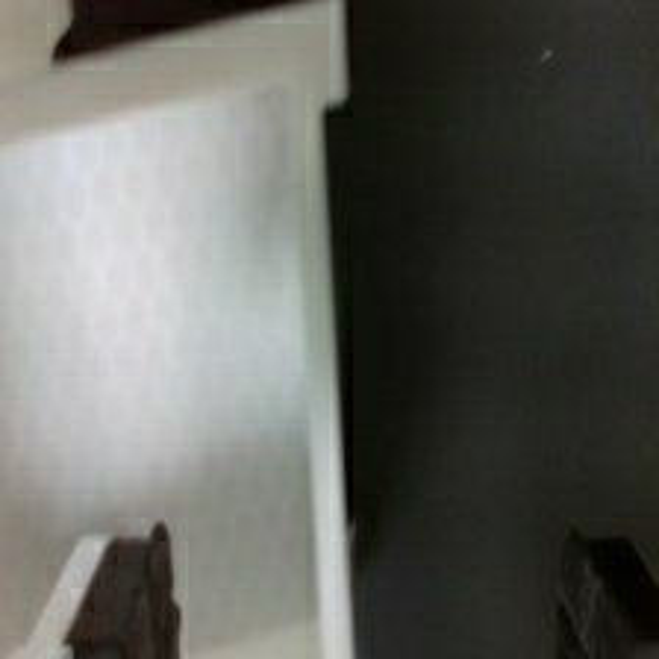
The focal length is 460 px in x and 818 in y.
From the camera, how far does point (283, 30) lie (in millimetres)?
107

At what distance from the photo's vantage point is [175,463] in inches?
4.71

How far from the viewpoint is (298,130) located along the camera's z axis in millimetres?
110

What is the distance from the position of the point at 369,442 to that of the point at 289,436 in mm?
21

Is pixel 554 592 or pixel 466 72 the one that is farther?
pixel 554 592

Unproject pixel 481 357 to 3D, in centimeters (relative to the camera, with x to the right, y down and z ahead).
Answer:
(3.8, 0.5, 12.1)

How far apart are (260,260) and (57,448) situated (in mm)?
58

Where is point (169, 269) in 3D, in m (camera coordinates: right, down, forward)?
(-0.040, -0.008, 0.113)

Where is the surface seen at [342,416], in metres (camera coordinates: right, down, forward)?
(0.002, 0.014, 0.121)

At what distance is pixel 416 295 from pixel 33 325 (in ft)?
0.307

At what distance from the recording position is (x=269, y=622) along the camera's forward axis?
0.419 ft

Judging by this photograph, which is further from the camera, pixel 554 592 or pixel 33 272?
pixel 554 592

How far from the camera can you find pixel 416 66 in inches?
4.29

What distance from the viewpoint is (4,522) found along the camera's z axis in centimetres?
11.9

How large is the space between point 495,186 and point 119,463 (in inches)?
4.02

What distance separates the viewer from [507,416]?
12.3 cm

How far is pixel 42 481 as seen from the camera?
11.8 cm

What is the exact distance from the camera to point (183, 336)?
11.5 centimetres

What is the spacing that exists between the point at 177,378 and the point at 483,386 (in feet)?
0.258

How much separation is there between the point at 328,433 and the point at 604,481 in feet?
0.250
